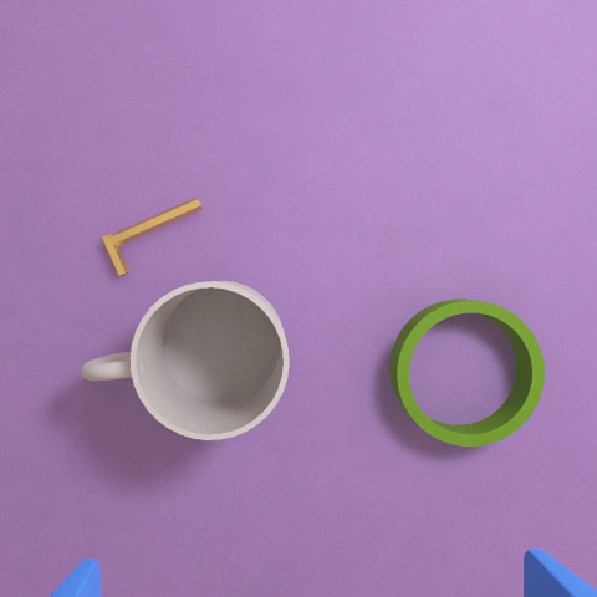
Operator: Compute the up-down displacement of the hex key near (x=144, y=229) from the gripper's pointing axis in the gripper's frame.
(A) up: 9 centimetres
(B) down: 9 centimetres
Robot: A
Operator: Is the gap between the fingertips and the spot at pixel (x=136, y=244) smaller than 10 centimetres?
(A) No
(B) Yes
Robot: A
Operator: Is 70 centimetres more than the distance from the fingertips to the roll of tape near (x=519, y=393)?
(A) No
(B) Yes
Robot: B
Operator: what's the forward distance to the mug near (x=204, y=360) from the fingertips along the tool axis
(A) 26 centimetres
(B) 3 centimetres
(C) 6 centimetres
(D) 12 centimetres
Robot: A
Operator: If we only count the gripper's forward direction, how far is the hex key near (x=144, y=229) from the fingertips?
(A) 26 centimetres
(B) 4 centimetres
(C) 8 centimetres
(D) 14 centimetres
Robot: A
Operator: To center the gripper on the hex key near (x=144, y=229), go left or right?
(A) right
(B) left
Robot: B
